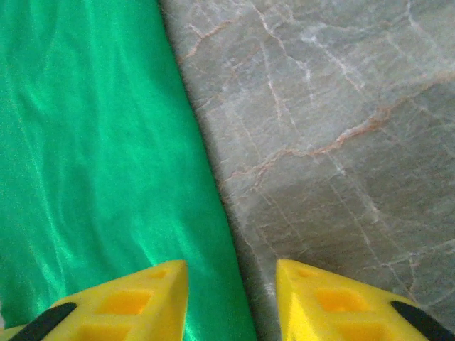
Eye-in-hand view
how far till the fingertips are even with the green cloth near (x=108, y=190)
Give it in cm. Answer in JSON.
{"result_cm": 5.4}

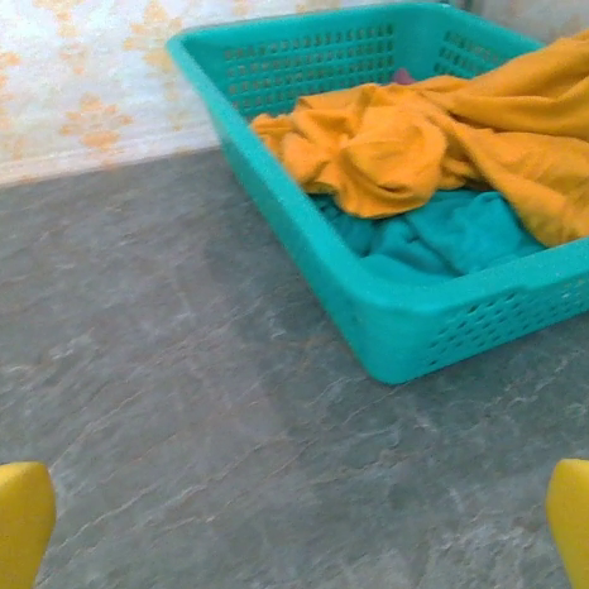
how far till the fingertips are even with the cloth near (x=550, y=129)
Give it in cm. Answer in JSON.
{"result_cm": 25.5}

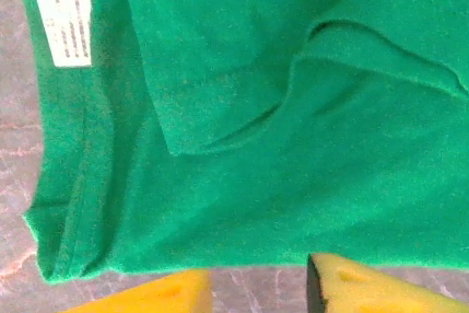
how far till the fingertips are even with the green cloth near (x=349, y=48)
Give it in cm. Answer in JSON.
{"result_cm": 6.1}

